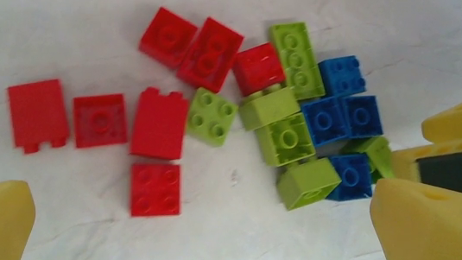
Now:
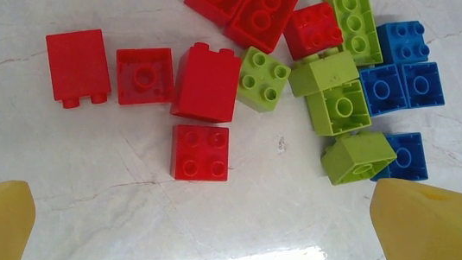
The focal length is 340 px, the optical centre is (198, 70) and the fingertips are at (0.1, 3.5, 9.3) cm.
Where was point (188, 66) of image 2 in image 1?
[139, 109]
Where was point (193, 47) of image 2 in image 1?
[143, 92]
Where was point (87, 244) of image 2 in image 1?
out of view
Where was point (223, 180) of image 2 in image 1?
[176, 215]
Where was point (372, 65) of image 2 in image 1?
[315, 98]
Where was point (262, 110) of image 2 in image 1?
[214, 145]
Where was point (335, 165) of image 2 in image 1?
[287, 192]
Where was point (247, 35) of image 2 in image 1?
[196, 77]
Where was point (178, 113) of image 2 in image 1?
[132, 153]
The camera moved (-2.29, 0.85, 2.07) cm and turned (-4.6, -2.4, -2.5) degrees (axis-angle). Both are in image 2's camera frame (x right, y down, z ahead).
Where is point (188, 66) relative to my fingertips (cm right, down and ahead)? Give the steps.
Same point in image 1: (139, 109)
Lens distortion: small
Without the rotation = (139, 109) rotated by (4.6, 2.4, 2.5) degrees = (153, 79)
Shift in x = 153 - 188 = -35 px
Pixels from centre = 153 - 198 = -45 px
Depth = (focal length * move right - pixels from centre * move ahead) / shift = (340 * (-2.29) - (-45) * 2.07) / (-35) = (-778.6 - (-93.15)) / (-35) = -685.45 / (-35) = 19.6 cm
Right of the camera = (x - centre x) * depth / focal length = (188 - 198) * 19.6 / 340 = -0.6 cm
Down from the camera = (y - centre y) * depth / focal length = (66 - 70) * 19.6 / 340 = -0.2 cm
From the fingertips = (right, down, depth) - fingertips = (-0.6, -0.2, 19.6) - (0.1, 3.5, 9.3) = (-0.7, -3.7, 10.3) cm
If I closed now, would that point be between the fingertips? no
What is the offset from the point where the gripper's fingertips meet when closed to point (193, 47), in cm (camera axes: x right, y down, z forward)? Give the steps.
Same point in image 1: (143, 92)
Lens distortion: small
Without the rotation = (143, 92) rotated by (4.6, 2.4, 2.5) degrees = (157, 63)
Shift in x = 157 - 193 = -36 px
Pixels from centre = 157 - 198 = -41 px
Depth = (focal length * move right - pixels from centre * move ahead) / shift = (340 * (-2.29) - (-41) * 2.07) / (-36) = (-778.6 - (-84.87)) / (-36) = -693.73 / (-36) = 19.3 cm
Right of the camera = (x - centre x) * depth / focal length = (193 - 198) * 19.3 / 340 = -0.3 cm
Down from the camera = (y - centre y) * depth / focal length = (47 - 70) * 19.3 / 340 = -1.3 cm
From the fingertips = (right, down, depth) - fingertips = (-0.3, -1.3, 19.3) - (0.1, 3.5, 9.3) = (-0.4, -4.8, 10.0) cm
If I closed now, would that point be between the fingertips? no
